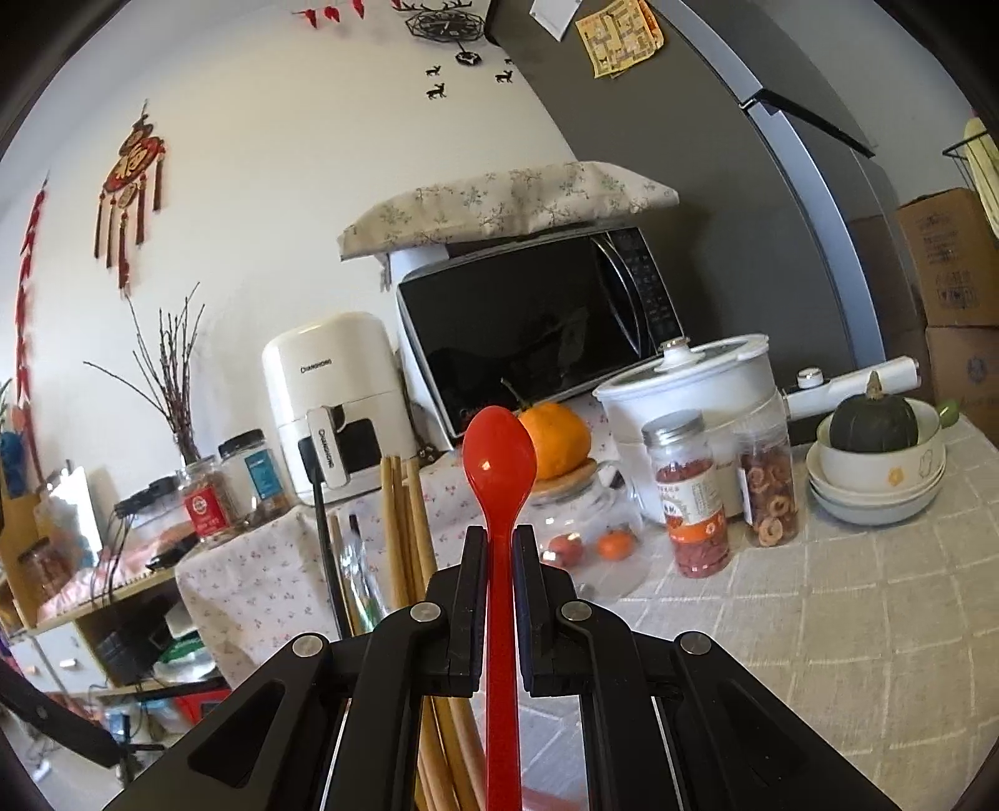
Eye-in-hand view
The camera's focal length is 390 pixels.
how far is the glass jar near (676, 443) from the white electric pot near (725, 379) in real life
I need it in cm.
10.1 cm
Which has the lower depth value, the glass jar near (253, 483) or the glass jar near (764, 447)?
The glass jar near (764, 447)
